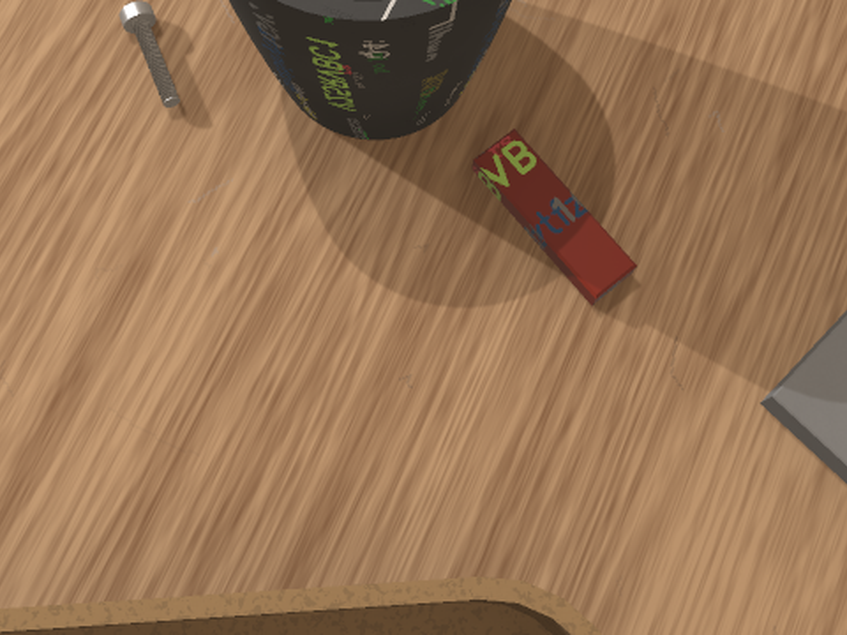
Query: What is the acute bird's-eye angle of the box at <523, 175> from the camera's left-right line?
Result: ~51°
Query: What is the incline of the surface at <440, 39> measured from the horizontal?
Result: ~85°
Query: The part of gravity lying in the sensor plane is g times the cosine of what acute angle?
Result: ~75°
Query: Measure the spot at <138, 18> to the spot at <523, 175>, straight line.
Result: ~5 in
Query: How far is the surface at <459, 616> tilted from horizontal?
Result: ~0°
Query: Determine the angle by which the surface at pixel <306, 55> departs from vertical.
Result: ~6°
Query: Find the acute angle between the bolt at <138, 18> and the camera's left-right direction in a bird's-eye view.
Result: ~67°
